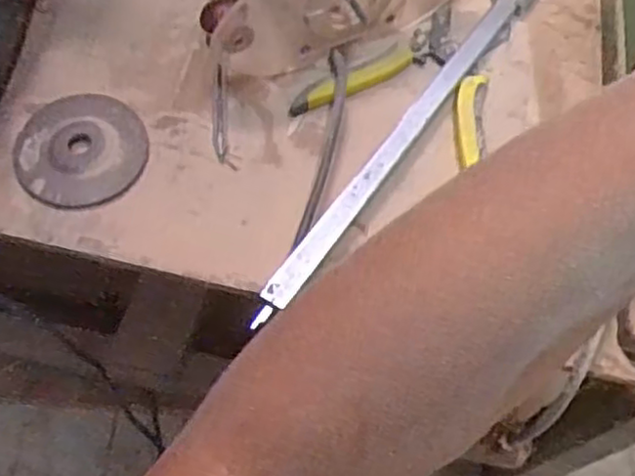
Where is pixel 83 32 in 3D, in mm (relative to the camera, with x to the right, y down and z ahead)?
(-173, -152, 523)

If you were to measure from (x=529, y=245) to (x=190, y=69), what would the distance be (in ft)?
1.207

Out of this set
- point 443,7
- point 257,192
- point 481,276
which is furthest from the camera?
point 443,7

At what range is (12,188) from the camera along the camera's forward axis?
44.8cm

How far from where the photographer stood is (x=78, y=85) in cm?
50.1

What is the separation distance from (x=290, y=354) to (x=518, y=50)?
0.385 metres

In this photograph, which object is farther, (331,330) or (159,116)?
(159,116)

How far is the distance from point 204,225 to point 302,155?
83 millimetres

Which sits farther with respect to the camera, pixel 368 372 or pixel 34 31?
pixel 34 31

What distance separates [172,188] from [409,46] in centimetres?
20.1

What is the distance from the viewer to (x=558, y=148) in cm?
20.4

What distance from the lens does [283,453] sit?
22.0 cm

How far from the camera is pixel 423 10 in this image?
533 mm

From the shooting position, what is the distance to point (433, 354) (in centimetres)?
20.9

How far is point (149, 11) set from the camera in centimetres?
53.3

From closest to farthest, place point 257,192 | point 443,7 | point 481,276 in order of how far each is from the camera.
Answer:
1. point 481,276
2. point 257,192
3. point 443,7

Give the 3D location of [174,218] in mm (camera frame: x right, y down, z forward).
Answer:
(-93, -13, 460)

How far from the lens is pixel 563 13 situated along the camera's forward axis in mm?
543

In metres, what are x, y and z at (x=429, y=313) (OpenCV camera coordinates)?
(0.032, 0.022, 0.207)

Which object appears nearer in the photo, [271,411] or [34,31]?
[271,411]

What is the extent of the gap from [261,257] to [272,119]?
10.4 cm

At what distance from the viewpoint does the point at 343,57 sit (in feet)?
1.682

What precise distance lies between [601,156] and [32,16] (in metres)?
0.446
